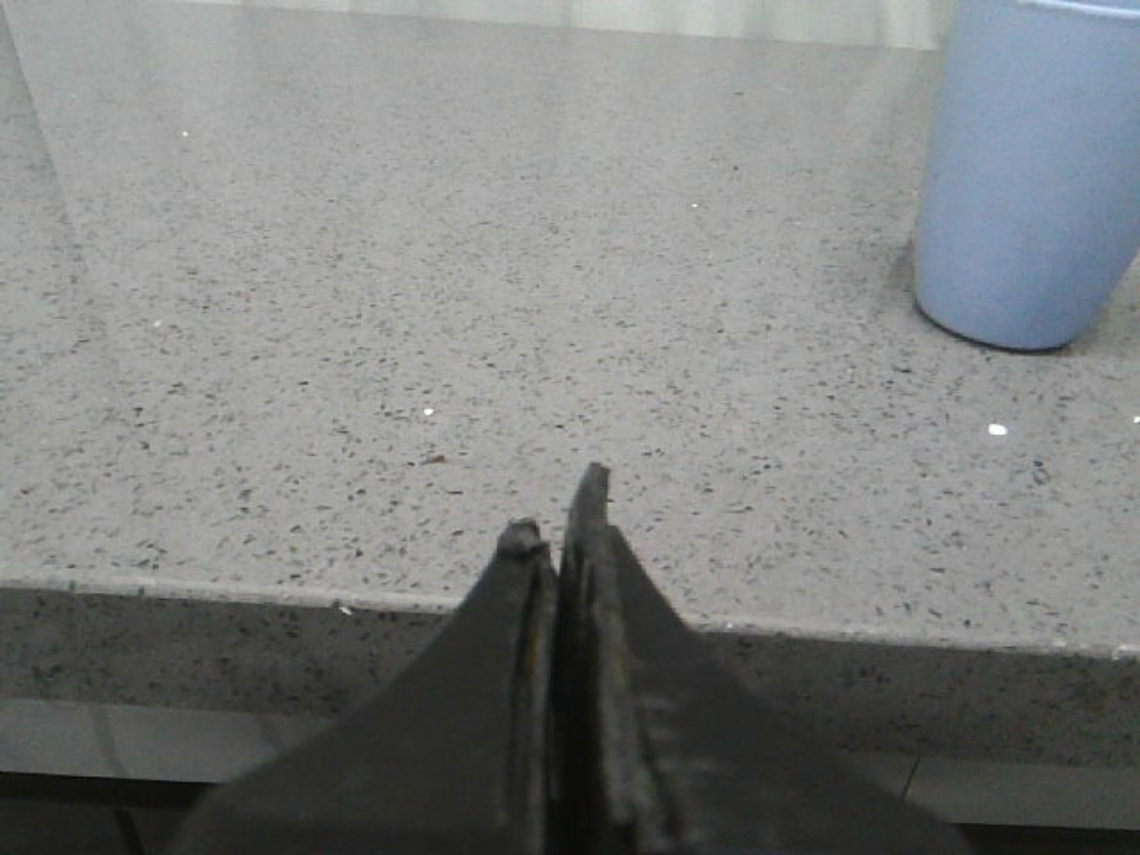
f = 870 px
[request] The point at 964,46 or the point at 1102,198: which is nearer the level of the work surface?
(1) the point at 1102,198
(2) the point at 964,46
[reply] (1) the point at 1102,198
